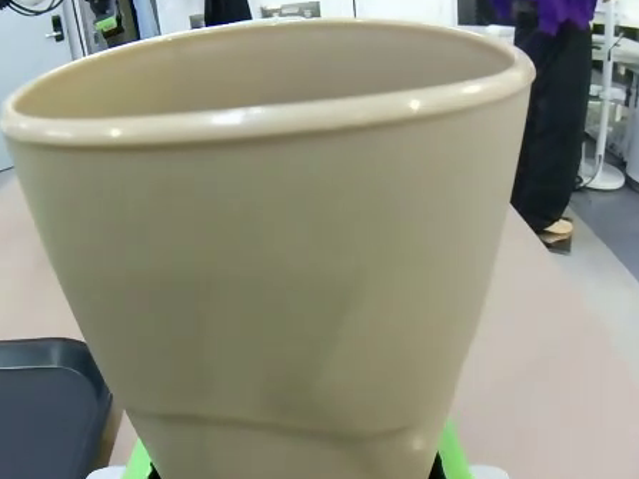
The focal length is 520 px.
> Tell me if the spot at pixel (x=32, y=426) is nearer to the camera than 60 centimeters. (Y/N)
Y
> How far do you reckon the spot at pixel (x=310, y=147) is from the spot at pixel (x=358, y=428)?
roughly 4.5 centimeters
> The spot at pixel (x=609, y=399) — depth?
roughly 23.0 centimeters
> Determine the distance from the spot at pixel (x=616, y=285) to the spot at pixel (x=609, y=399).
roughly 178.4 centimeters
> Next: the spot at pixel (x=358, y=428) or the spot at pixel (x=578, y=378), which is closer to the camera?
the spot at pixel (x=358, y=428)
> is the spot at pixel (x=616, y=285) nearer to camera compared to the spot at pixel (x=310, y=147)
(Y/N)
N
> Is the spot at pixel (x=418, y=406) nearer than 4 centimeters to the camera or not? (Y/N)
N
